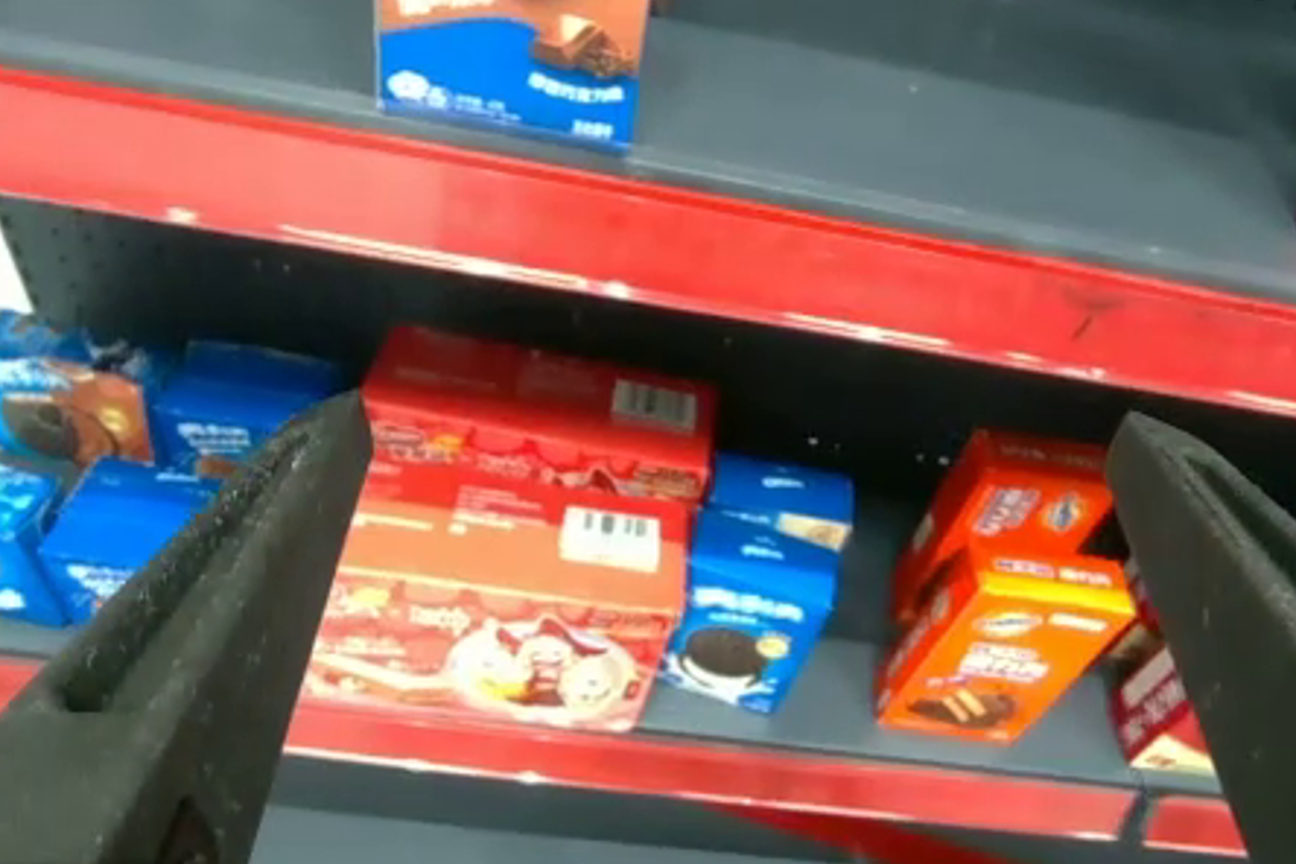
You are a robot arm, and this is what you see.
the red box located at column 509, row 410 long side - 233 mm
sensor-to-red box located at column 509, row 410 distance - 639 mm
